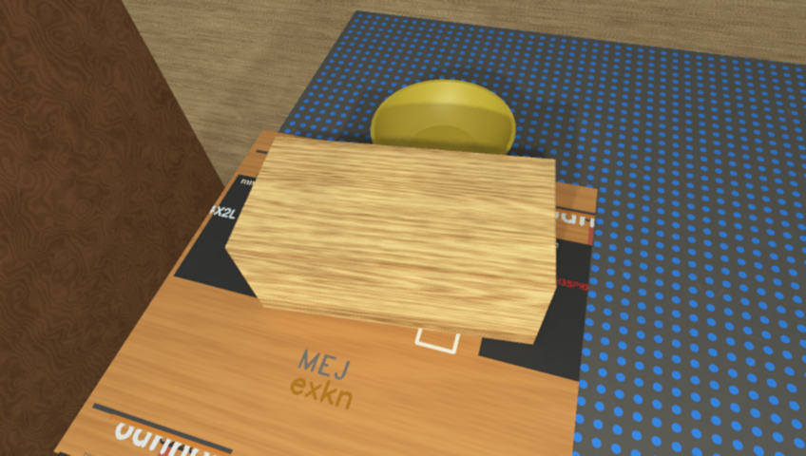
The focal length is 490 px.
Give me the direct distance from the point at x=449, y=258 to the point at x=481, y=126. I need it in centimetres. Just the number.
19.0
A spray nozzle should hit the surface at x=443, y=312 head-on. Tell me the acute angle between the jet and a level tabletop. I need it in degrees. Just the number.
0
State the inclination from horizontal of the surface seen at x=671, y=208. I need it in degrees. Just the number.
0
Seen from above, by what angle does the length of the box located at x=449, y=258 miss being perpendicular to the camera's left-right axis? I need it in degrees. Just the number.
75
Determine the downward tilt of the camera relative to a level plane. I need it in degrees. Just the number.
54
